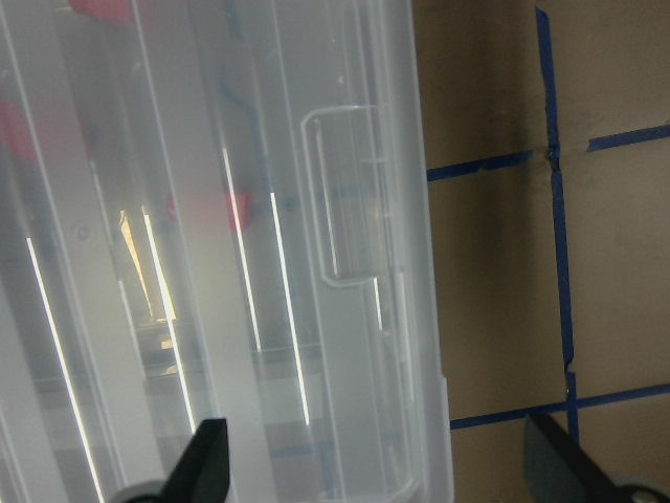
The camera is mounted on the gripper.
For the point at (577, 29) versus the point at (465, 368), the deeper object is the point at (465, 368).
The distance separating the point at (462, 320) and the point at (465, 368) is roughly 4.8 centimetres.
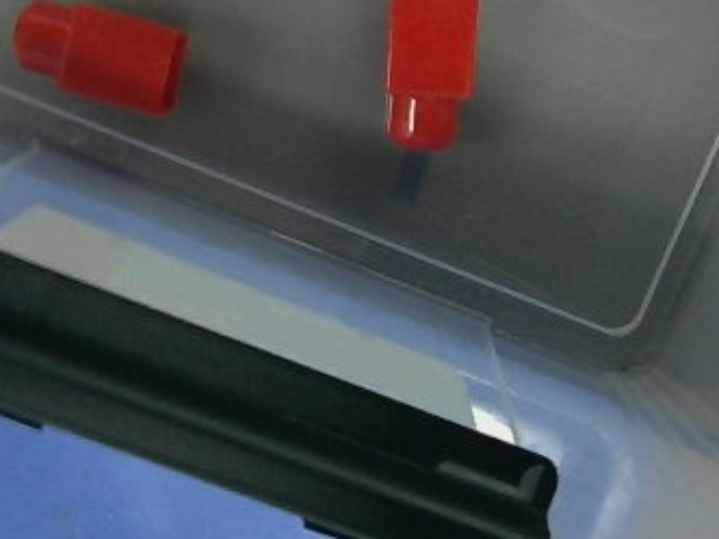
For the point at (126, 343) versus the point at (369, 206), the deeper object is the point at (369, 206).
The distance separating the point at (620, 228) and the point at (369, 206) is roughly 10.3 centimetres.
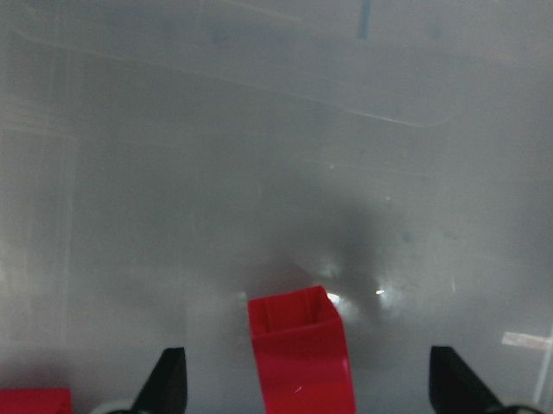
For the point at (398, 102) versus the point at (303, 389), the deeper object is the point at (398, 102).
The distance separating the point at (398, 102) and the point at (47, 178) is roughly 13.9 centimetres.
